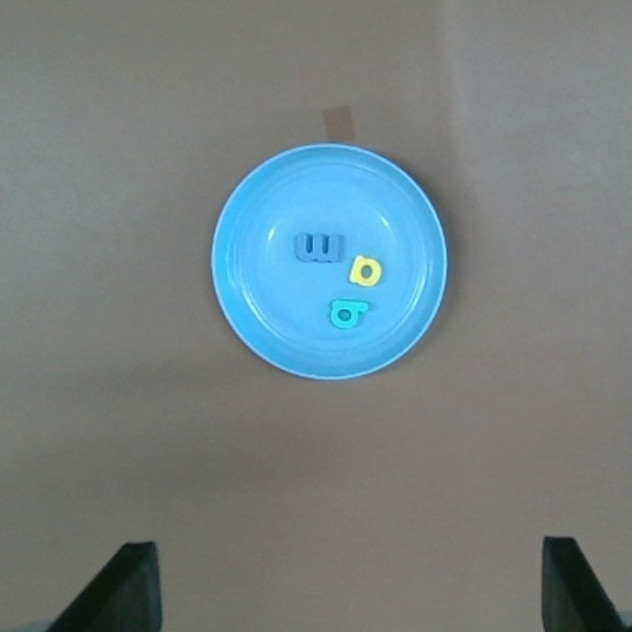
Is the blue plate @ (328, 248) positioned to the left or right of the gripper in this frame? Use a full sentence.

Compared with the jaws, the blue plate @ (328, 248) is off to the left.

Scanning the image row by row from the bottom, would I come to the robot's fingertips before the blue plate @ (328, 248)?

Yes.

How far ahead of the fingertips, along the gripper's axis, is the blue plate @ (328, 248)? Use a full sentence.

The fingertips would draw level with the blue plate @ (328, 248) after a forward move of 0.403 metres.

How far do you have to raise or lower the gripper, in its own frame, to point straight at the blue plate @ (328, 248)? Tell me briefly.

It's 0.077 metres up.

